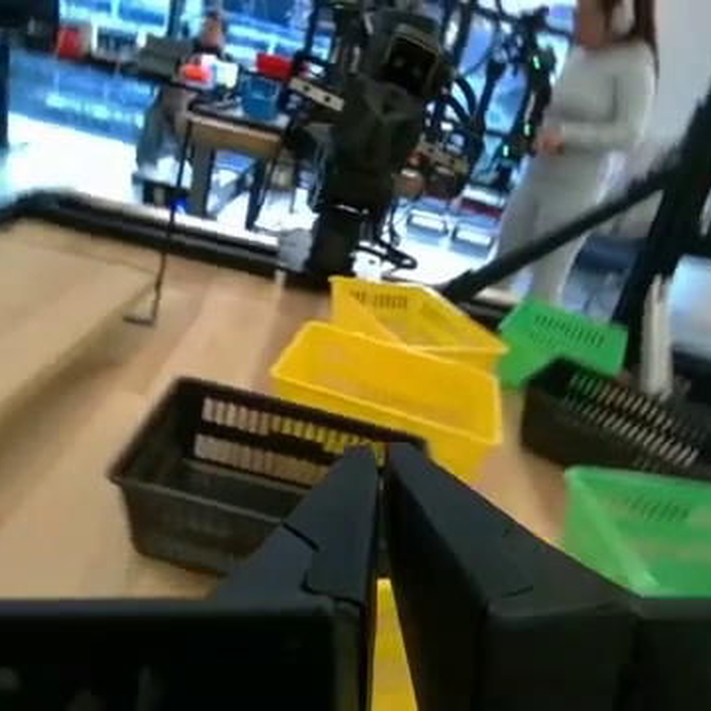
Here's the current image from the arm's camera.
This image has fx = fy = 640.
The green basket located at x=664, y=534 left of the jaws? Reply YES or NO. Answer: NO.
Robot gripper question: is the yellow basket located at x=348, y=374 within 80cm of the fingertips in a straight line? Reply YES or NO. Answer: YES.
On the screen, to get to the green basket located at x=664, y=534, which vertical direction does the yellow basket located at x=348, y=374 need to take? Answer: Down.
